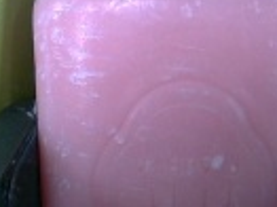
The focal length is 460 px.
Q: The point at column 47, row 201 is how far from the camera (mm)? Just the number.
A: 86
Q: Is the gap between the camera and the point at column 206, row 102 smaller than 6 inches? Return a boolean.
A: True
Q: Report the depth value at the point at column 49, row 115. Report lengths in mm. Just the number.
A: 81
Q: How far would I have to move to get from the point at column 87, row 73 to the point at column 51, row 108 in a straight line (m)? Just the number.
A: 0.010
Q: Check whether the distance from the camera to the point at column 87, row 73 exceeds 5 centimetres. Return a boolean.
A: True
